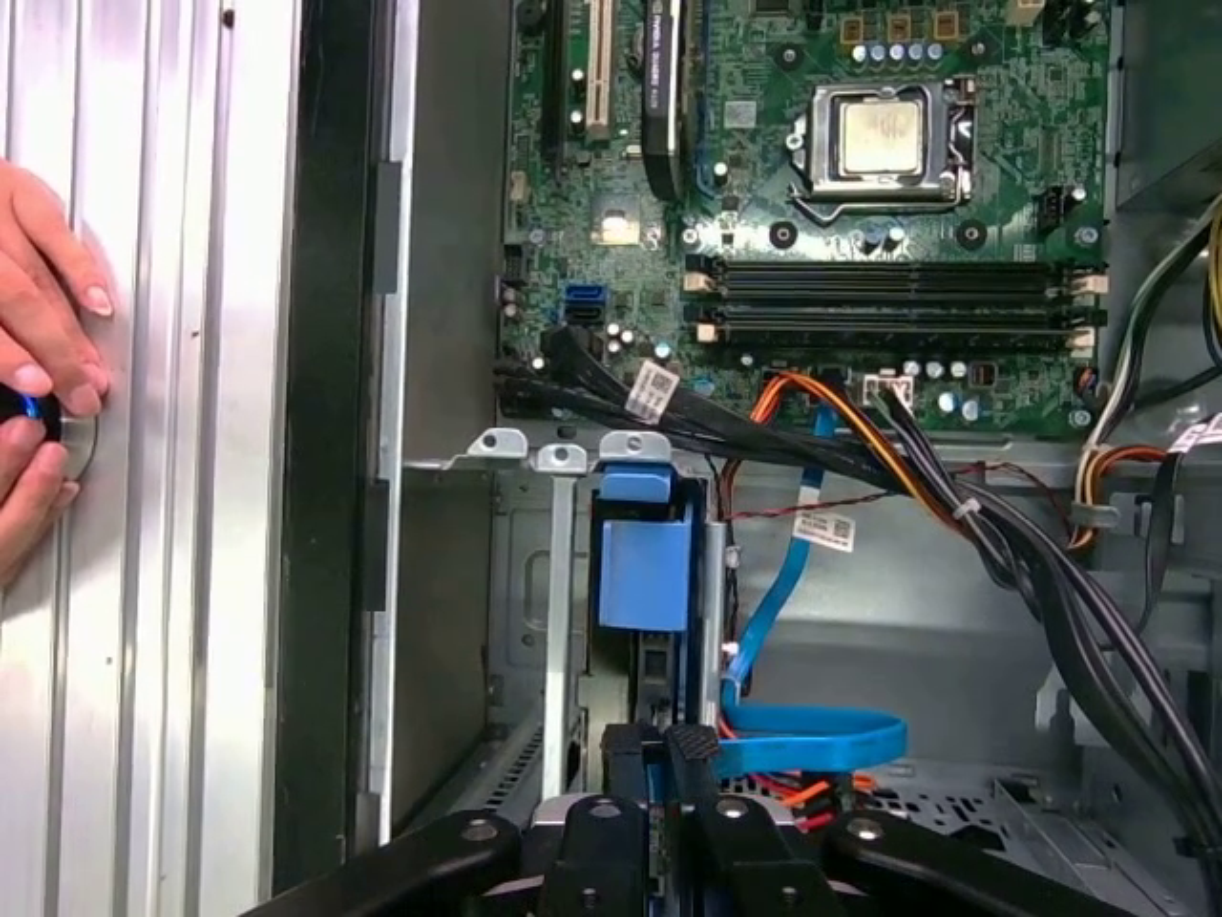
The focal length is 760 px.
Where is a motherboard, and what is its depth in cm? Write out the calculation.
Location: (846, 191)
Opposite edges: (506, 209), (1103, 220)
Span in pixels = sqrt((1103 - 506)^2 + (220 - 209)^2) = 597 px
Actual span: about 24.8 cm
Depth = focal length * actual span / span in pixels = 760 * 24.8 / 597 = 31.6 cm
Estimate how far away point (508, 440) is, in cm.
18.8
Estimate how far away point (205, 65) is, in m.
0.380
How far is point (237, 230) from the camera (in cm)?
37.6
